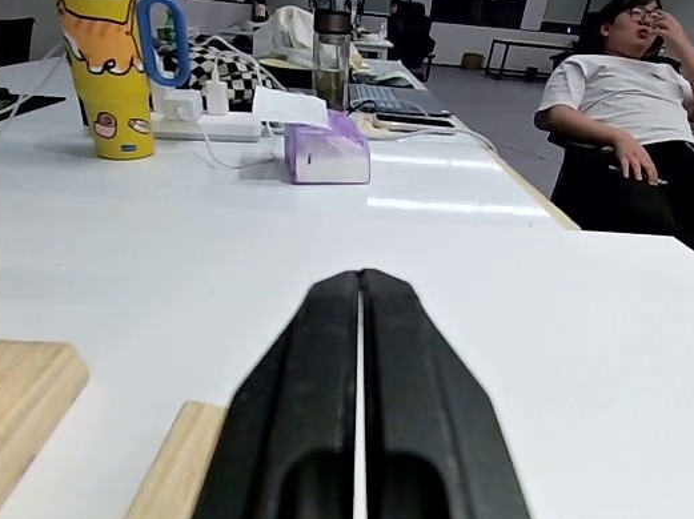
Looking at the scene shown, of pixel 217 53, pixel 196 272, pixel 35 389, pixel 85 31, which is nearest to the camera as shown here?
pixel 35 389

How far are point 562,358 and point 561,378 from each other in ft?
0.06

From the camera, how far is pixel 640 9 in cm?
132.2

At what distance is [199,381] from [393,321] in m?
0.17

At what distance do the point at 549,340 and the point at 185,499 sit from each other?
0.736ft

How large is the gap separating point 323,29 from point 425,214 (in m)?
0.43

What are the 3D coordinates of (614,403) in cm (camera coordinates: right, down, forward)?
(14.5, 7.9, 21.8)

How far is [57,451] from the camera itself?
0.569ft

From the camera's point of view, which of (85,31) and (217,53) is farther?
(217,53)

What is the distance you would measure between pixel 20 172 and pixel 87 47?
0.15 m

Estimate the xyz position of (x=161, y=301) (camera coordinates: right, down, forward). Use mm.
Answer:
(-122, 28, 267)

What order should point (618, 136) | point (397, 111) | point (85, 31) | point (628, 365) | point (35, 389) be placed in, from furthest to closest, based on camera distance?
point (618, 136), point (397, 111), point (85, 31), point (628, 365), point (35, 389)

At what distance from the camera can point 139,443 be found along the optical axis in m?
0.18

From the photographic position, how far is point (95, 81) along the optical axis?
464 millimetres

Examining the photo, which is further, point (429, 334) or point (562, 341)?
point (562, 341)

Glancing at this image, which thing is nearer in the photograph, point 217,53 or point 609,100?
point 217,53

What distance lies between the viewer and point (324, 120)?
49.4cm

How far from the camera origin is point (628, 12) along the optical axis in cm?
134.2

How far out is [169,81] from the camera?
20.14 inches

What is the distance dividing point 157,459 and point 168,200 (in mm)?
316

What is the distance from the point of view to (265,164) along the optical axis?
21.48 inches

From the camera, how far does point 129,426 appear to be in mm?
186

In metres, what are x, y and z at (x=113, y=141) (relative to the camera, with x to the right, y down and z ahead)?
(-0.285, -0.144, 0.501)
